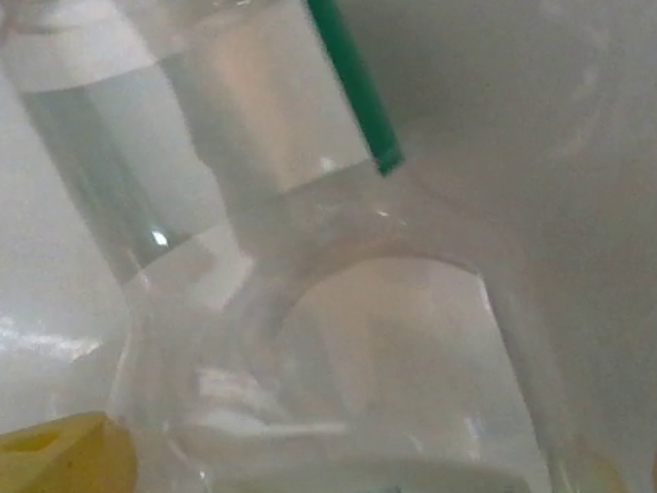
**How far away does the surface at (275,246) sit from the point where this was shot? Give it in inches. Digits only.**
4.3

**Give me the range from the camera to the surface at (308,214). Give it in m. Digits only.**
0.109

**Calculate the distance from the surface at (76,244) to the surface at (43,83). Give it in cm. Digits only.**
3.1

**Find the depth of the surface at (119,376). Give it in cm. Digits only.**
12.8

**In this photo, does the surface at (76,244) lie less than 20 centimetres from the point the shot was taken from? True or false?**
true

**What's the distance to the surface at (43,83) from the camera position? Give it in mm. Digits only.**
114

